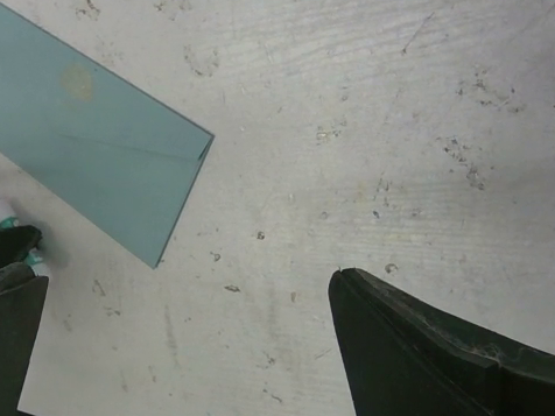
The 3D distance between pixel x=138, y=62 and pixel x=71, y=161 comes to 96 millimeters.
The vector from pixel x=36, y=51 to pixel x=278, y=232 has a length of 218 millimeters.
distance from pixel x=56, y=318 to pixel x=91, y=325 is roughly 41 millimeters
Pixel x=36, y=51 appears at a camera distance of 344 millimeters.
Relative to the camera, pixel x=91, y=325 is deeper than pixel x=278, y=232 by 88 millimeters.
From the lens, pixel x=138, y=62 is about 317 millimeters away.
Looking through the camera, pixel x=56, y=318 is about 414 millimeters away.
